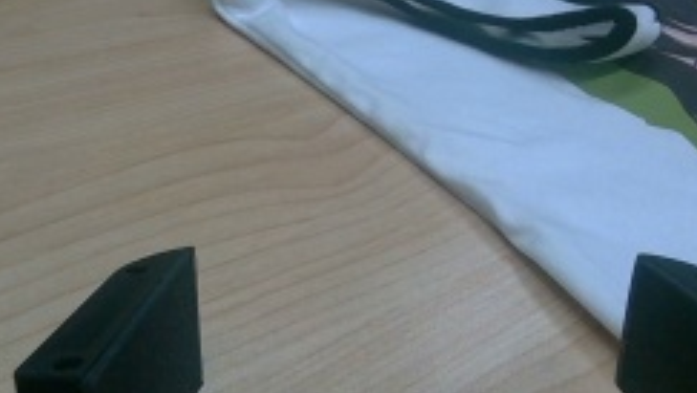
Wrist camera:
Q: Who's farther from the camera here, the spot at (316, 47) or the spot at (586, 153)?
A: The spot at (316, 47).
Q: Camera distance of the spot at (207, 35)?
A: ~10.0 inches.
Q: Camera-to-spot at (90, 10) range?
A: ~10.5 inches.
